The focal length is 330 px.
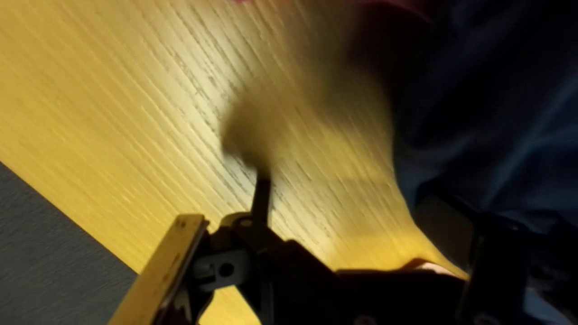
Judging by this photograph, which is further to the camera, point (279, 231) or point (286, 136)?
point (279, 231)

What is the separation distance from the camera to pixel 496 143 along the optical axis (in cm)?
12.8

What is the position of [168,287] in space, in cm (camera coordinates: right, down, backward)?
(-3.1, 3.1, -8.4)

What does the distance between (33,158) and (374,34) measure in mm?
166

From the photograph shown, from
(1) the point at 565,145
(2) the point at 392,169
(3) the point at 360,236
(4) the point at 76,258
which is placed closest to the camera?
(1) the point at 565,145

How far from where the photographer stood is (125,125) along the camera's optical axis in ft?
0.497

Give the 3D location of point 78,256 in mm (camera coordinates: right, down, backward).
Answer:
(-804, 354, -1264)

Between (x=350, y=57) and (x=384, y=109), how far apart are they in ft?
0.092

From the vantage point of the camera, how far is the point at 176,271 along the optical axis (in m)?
0.090

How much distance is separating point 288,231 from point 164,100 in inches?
3.61

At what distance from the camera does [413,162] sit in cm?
14.3

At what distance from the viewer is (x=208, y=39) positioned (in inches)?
5.27

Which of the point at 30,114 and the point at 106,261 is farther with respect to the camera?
the point at 106,261

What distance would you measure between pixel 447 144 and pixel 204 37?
0.107m

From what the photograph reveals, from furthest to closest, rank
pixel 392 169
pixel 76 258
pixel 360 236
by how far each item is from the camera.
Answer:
pixel 76 258
pixel 360 236
pixel 392 169

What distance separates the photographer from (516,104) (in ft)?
0.395

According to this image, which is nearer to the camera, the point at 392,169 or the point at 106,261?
the point at 392,169

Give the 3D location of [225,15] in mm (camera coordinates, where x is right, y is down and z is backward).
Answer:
(-25, -58, -129)

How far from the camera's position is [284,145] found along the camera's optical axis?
0.156 m

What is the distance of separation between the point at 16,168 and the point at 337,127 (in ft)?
0.511

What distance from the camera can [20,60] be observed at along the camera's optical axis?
0.137m

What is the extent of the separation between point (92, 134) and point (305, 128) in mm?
98

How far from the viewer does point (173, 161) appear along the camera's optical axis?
0.527ft
